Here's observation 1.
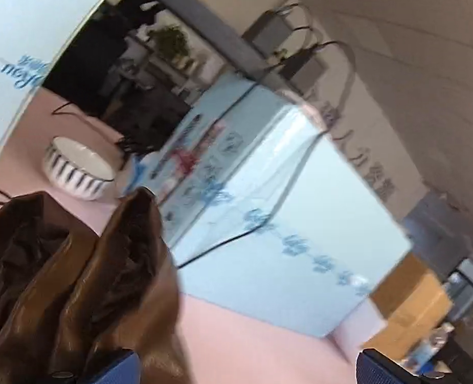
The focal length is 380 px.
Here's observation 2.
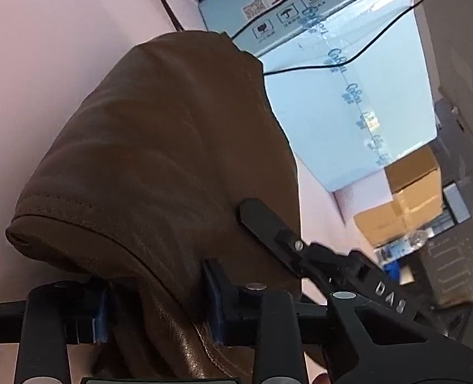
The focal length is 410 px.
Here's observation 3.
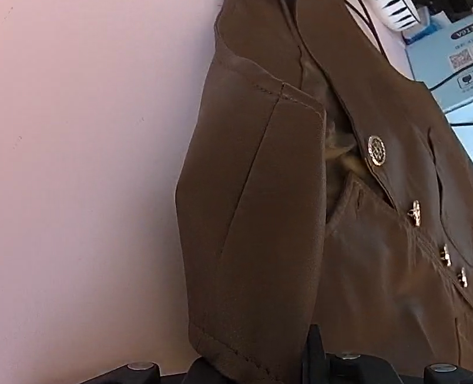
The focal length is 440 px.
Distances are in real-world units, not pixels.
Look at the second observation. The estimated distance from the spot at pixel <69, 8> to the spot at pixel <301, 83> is 0.39 m.
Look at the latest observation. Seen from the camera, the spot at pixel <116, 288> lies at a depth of 0.12 m.
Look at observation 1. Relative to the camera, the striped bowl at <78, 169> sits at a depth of 0.47 m.
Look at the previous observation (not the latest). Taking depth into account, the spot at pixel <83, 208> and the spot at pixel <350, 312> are 0.07 m apart.
